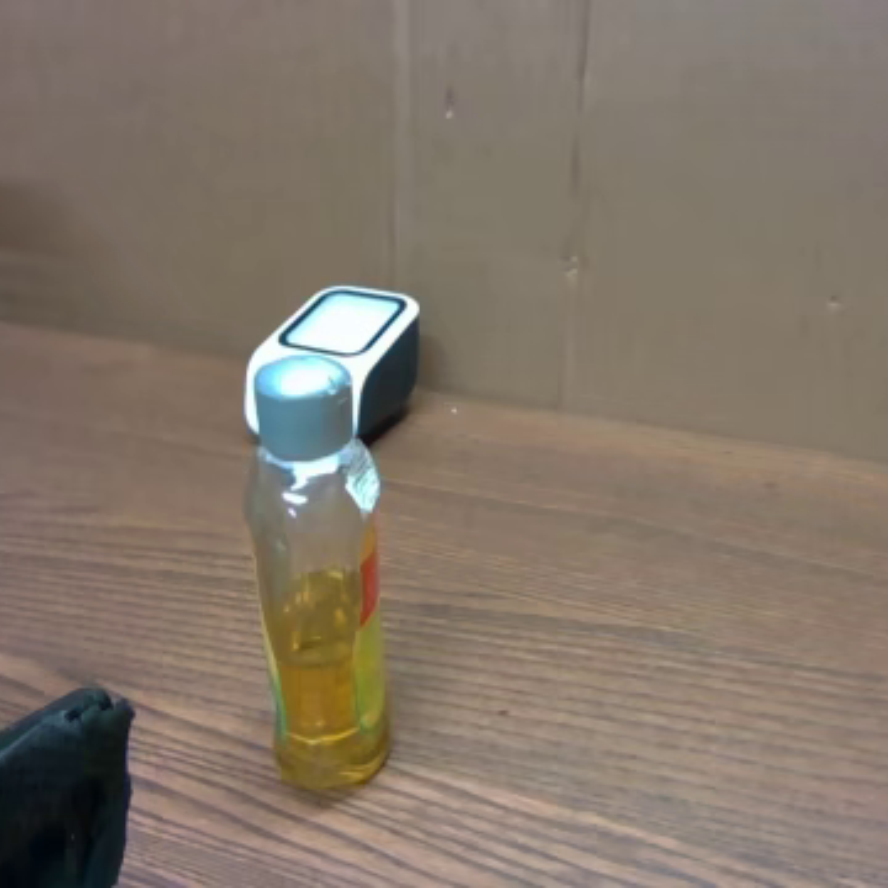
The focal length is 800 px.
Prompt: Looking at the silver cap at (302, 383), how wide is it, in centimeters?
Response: To grasp the silver cap at (302, 383), the gripper must open about 2.9 cm.

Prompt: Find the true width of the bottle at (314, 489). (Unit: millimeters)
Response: Measured across, the bottle at (314, 489) comes to 40 mm.

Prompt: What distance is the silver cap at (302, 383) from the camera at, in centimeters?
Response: In this image, the depth of the silver cap at (302, 383) is roughly 25.4 cm.

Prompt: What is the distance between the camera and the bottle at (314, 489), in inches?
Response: The bottle at (314, 489) lies at roughly 10.4 in from the camera.

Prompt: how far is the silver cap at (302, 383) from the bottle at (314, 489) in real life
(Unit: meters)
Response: The estimated distance from the silver cap at (302, 383) to the bottle at (314, 489) is 0.036 m.

